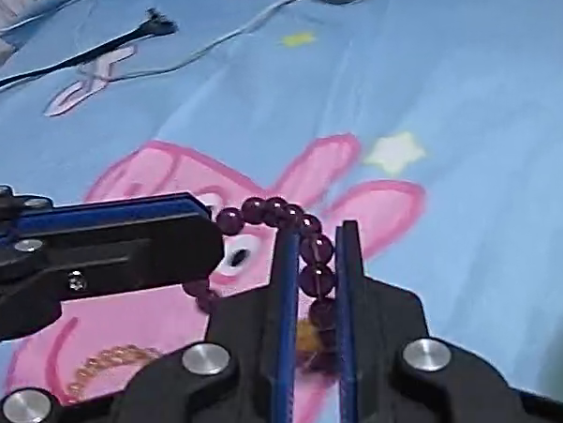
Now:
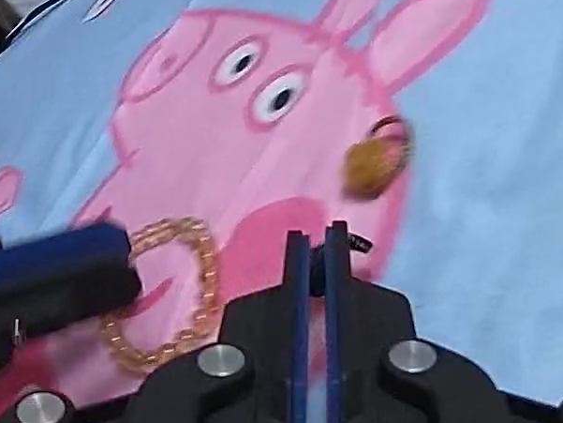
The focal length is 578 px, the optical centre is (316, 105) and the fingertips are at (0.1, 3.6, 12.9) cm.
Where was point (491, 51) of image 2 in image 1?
[418, 254]
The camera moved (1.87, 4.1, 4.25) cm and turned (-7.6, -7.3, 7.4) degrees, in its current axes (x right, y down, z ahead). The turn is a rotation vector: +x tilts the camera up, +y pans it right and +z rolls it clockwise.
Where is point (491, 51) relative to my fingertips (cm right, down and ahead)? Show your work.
In image 1: (418, 254)
Lens distortion: too large to triangulate
Depth by eye ≈ 18.1 cm
Right of the camera ≈ 5.7 cm
Down from the camera ≈ -1.8 cm
Offset = (right, down, depth) − fingertips = (5.7, -1.8, 18.1) − (0.1, 3.6, 12.9) = (5.6, -5.4, 5.2) cm
Is that point where the fingertips would close? no
